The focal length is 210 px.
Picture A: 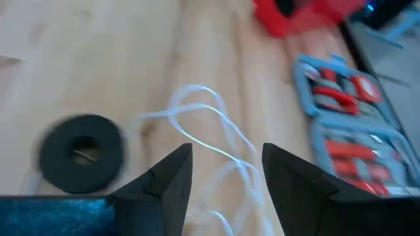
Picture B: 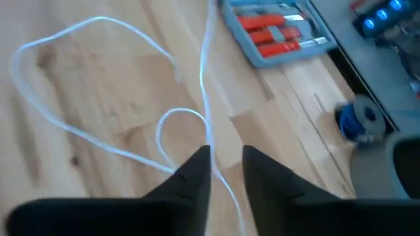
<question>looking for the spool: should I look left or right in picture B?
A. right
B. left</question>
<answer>A.</answer>
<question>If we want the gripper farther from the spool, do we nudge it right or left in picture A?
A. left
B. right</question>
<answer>B.</answer>
